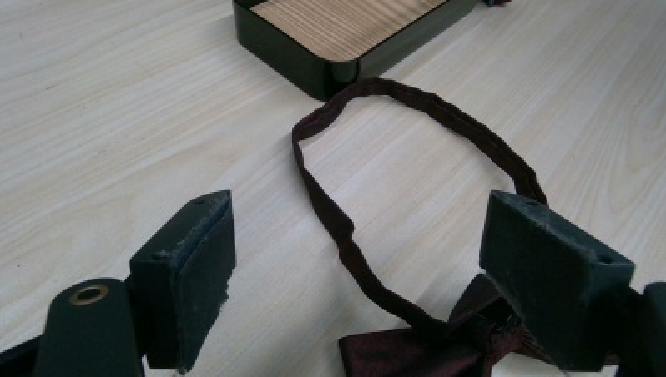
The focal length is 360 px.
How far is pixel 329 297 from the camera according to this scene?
6.22 inches

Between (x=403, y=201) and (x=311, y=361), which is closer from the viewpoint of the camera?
(x=311, y=361)

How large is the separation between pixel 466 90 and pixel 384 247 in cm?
13.8

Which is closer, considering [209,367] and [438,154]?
[209,367]

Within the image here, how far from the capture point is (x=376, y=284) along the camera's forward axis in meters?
0.145

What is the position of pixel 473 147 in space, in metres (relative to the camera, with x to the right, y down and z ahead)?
(0.085, -0.025, 0.221)

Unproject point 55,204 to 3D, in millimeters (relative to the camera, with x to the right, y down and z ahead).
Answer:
(-127, 7, 162)

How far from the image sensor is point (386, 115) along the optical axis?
22.5cm

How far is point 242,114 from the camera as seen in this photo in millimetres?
208

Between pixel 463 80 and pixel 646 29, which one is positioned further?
pixel 646 29

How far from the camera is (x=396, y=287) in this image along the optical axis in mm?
166

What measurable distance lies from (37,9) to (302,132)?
19.8 centimetres

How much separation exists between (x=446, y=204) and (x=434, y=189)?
10 millimetres

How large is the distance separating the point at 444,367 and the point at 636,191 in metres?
0.181

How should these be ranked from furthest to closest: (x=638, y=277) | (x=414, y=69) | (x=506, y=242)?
1. (x=414, y=69)
2. (x=638, y=277)
3. (x=506, y=242)

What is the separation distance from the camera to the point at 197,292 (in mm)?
75

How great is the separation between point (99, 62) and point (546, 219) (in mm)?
245

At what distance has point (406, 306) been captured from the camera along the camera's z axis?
13.6 centimetres

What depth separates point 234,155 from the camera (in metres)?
0.192

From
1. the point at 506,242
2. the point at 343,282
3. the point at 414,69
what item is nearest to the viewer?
the point at 506,242

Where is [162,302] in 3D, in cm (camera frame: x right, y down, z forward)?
(-3.2, 2.1, 6.6)

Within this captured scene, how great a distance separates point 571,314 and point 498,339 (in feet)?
0.245

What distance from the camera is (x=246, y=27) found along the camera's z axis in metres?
0.226
